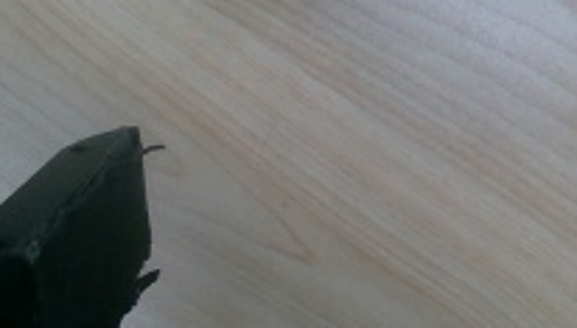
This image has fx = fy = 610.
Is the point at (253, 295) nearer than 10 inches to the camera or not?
yes
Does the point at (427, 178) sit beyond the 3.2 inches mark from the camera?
yes
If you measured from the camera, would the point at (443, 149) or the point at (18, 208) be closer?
point at (18, 208)
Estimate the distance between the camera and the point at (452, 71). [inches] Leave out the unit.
7.4
